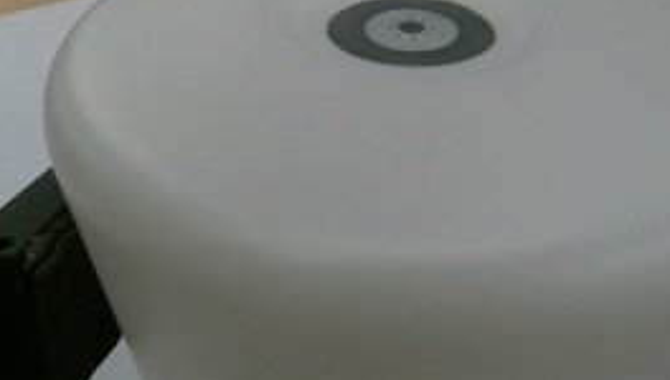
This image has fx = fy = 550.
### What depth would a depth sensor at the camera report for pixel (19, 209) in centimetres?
The estimated depth of pixel (19, 209) from the camera is 7.4 cm.

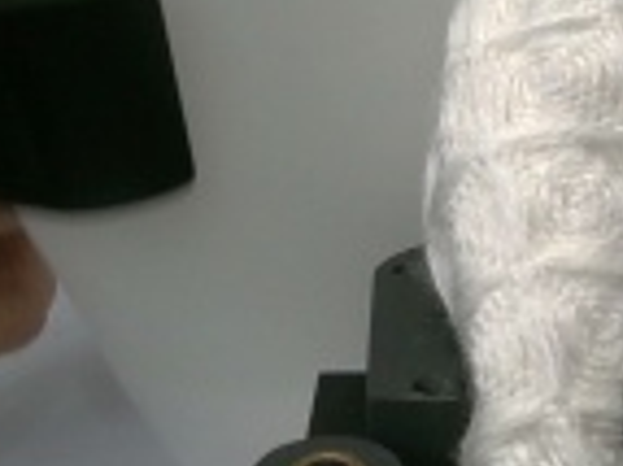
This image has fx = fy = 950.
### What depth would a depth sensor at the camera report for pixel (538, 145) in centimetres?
The estimated depth of pixel (538, 145) from the camera is 8.2 cm.

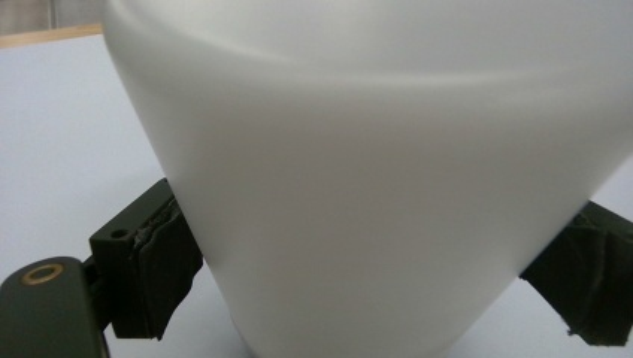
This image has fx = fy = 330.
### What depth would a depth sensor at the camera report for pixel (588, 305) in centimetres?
The estimated depth of pixel (588, 305) from the camera is 7.0 cm.

